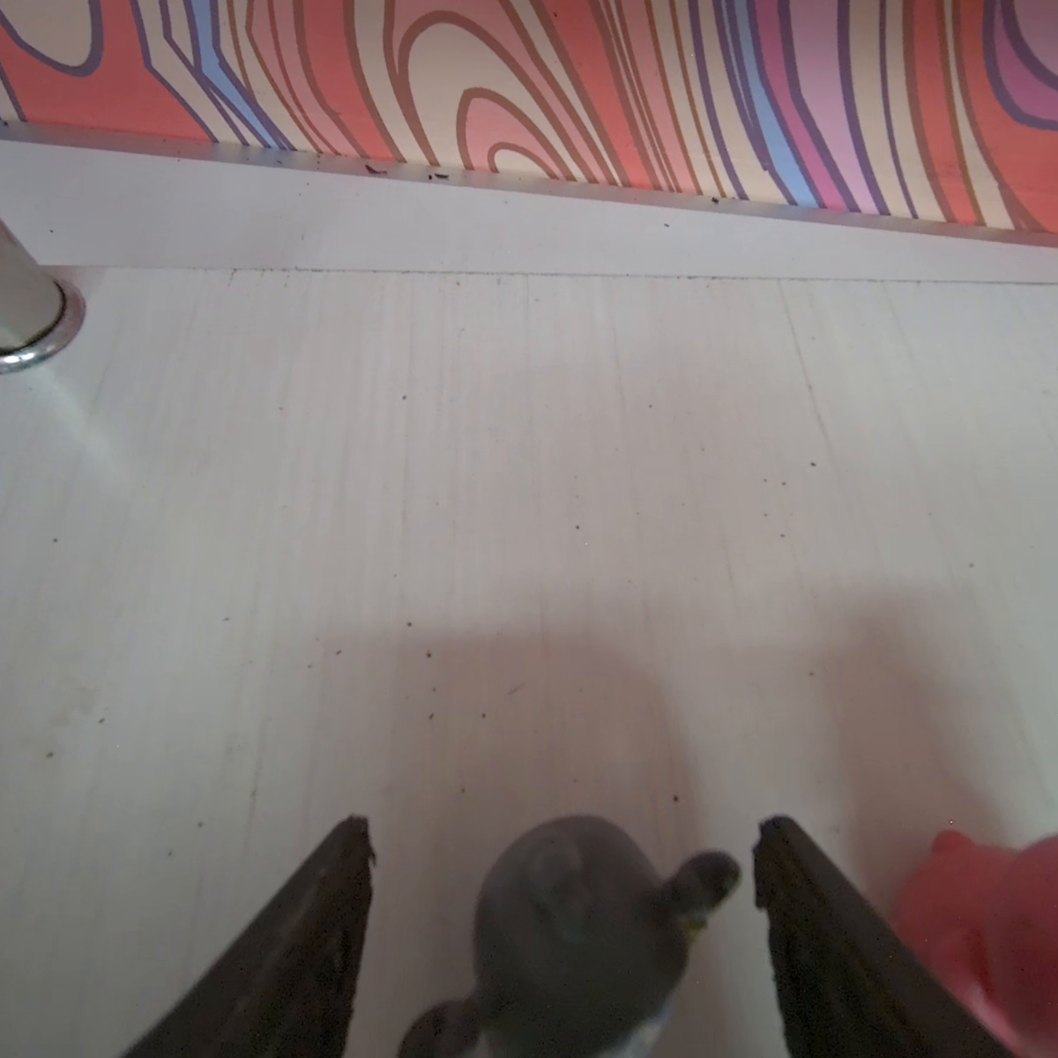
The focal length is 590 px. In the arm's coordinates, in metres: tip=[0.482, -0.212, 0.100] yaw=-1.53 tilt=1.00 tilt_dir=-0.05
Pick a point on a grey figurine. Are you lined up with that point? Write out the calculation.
Grey figurine: pixel (573, 926)
Where the gripper would land if it went straight down: (550, 858)
Offset right in the picture ≈ -0.001 m
Offset up in the picture ≈ -0.009 m
Picture right, in the arm's axes = (cos(yaw), sin(yaw)) = (cos(-1.53), sin(-1.53)) = (0.041, -0.999)
Picture up, in the arm's axes = (-sin(yaw), cos(yaw)) = (0.999, 0.041)
Move = offset right * picture right + offset up * picture up = -0.001 * (0.041, -0.999) + (-0.009) * (0.999, 0.041) = (-0.009, 0.001) m
Target = tip + move = (0.482, -0.212) + (-0.009, 0.001) = (0.473, -0.211) m
Distance to move = sqrt((-0.009)^2 + 0.001^2) = 0.009 m
Lined up (within 0.02 m)? 0.009 < 0.02, so yes
